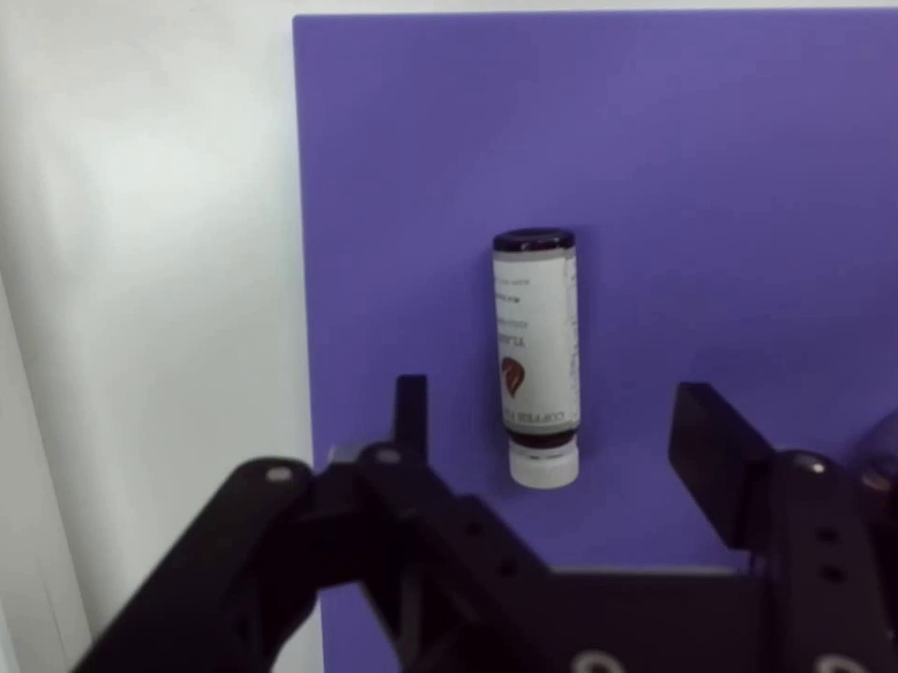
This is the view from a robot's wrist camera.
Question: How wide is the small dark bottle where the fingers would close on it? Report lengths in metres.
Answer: 0.025 m

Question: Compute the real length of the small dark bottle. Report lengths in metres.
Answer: 0.084 m

